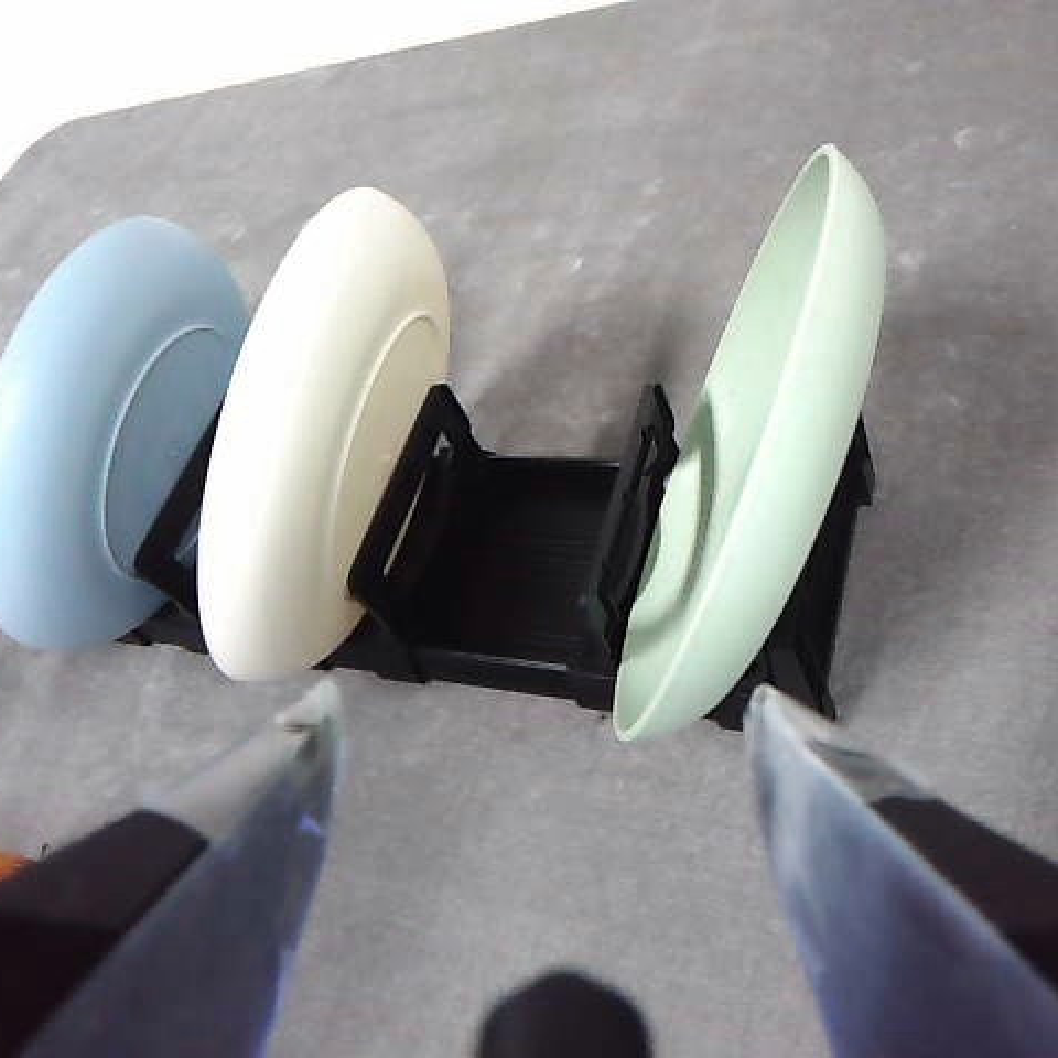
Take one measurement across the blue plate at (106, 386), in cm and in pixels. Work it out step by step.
True size: about 19.3 cm
Opposite edges: (29, 645), (158, 221)
Size in pixels = sqrt((158 - 29)^2 + (645 - 221)^2) = 443 px
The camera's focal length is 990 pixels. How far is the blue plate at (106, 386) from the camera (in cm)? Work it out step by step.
Distance = focal length * true size / size in pixels = 990 * 19.3 / 443 = 43.1 cm
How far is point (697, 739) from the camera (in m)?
0.378
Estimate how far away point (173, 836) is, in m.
0.089
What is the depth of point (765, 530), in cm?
23.8
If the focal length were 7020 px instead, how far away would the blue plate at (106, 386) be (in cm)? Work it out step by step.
Distance = focal length * true size / size in pixels = 7020 * 19.3 / 443 = 305.8 cm
